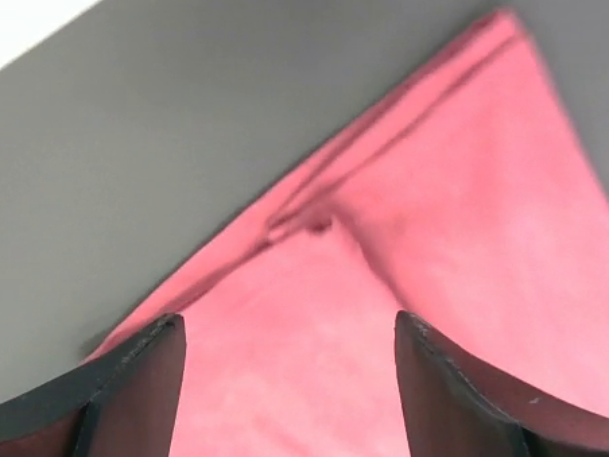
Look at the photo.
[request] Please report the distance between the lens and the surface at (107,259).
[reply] 22.5 centimetres
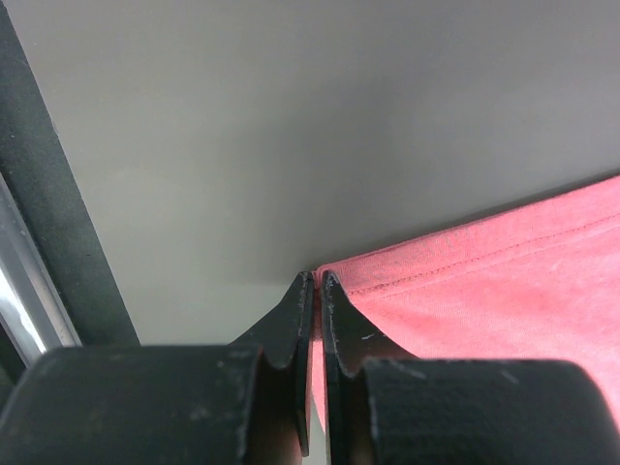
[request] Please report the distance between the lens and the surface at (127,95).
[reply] 12.5 centimetres
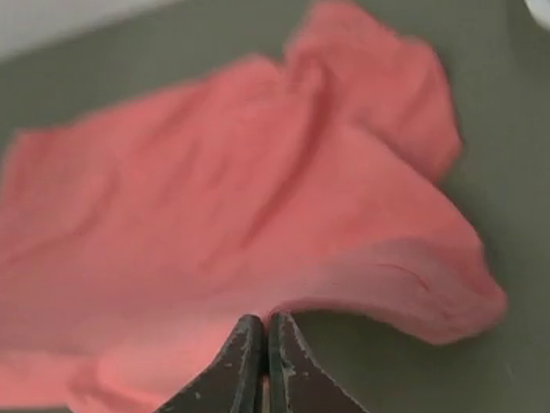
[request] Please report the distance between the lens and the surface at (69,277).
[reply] 63.0 centimetres
